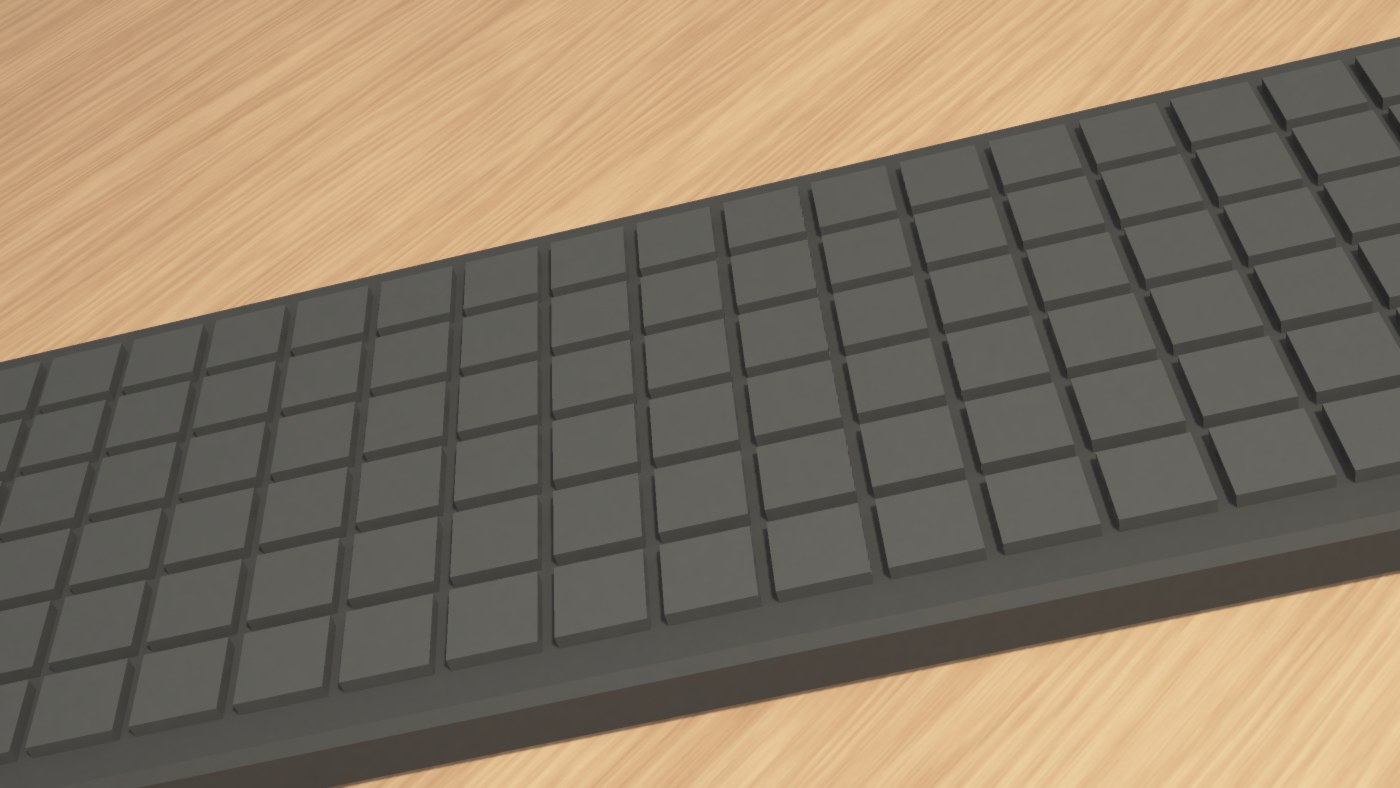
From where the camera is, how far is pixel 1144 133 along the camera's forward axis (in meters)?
0.360

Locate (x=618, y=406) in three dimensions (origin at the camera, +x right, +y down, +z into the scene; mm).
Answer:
(-16, 2, 340)

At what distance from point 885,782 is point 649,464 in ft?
0.253

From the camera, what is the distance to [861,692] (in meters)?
0.295

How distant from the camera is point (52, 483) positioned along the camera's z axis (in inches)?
14.11

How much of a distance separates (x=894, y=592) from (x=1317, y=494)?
70 mm

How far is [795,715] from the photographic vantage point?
11.60 inches

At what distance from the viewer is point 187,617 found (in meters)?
0.321

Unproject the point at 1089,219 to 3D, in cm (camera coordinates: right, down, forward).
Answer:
(7.6, -3.4, 34.4)

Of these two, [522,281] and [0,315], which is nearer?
[522,281]

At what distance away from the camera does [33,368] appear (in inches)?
15.35

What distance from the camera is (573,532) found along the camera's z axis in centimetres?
31.4

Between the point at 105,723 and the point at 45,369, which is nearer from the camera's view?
the point at 105,723

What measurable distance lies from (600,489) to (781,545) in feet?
0.127

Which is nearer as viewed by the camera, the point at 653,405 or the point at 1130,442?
the point at 1130,442

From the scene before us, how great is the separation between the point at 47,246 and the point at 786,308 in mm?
220

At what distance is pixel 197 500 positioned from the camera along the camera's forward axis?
0.344 m
